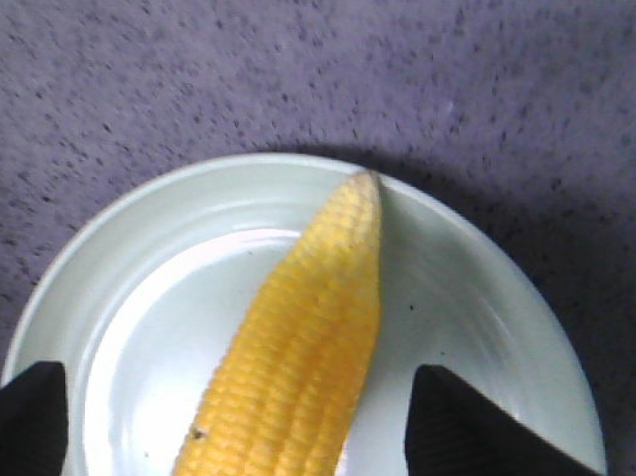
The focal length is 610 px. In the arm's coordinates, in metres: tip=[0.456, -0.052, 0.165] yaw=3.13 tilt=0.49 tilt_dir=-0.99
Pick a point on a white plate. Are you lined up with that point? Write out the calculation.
White plate: at (139, 305)
Spot straight below the gripper: (297, 367)
Error right in the image ≈ -0.068 m
Error up in the image ≈ 0.013 m
Image right, in the arm's axes = (cos(yaw), sin(yaw)) = (cos(3.13), sin(3.13)) = (-1.000, 0.012)
Image up, in the arm's axes = (-sin(yaw), cos(yaw)) = (-0.012, -1.000)
Move = error right × image right + error up × image up = -0.068 × (-1.000, 0.012) + 0.013 × (-0.012, -1.000) = (0.068, -0.014) m
New position = tip + move = (0.456, -0.052) + (0.068, -0.014) = (0.524, -0.066) m
Length of the move = √(0.068² + (-0.014)²) = 0.069 m
Lined up (within 0.02 m)? 0.069 ≥ 0.02, so no
